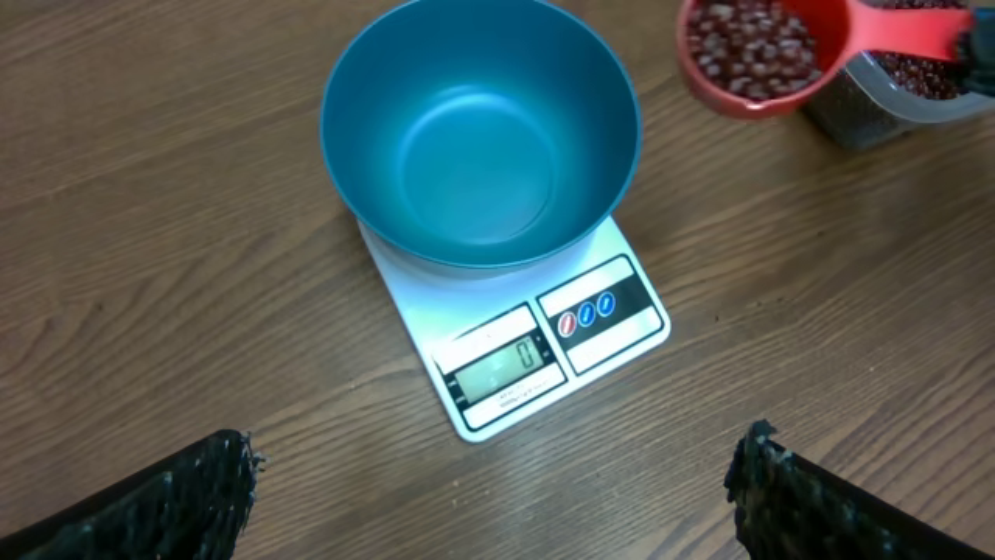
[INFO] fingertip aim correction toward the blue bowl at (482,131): 1.0 centimetres left, then 1.4 centimetres up
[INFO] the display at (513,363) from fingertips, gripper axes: 1.0 centimetres right, then 11.1 centimetres down, then 18.8 centimetres forward
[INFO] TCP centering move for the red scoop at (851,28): 13.8 centimetres right, then 7.5 centimetres up
